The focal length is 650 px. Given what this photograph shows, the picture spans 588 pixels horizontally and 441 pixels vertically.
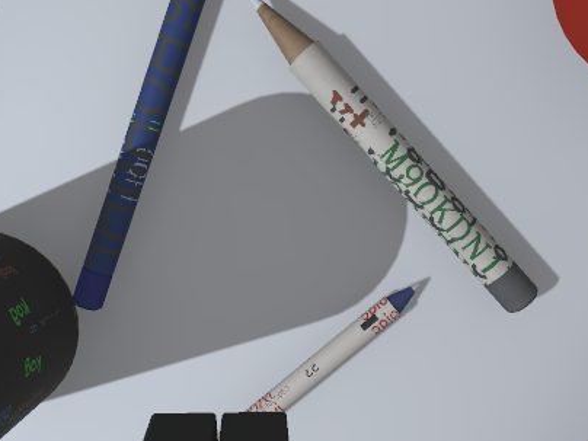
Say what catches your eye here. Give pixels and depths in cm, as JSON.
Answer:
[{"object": "pen", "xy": [149, 114], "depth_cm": 21.0}, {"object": "marker", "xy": [399, 162], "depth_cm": 20.6}]

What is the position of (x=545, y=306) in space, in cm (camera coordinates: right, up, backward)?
(8.6, -3.0, -22.2)

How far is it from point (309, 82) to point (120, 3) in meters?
0.068

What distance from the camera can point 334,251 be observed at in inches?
8.75

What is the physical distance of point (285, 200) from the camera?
221mm

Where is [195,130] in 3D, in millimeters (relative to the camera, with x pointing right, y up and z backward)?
(-33, 30, -220)

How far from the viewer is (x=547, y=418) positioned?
22.5 centimetres

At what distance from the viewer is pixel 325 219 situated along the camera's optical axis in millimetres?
221

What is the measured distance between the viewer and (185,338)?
0.226 m

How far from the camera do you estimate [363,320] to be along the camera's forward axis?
8.54 inches

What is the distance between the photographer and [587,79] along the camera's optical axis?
0.215 m

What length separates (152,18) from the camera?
0.217 meters
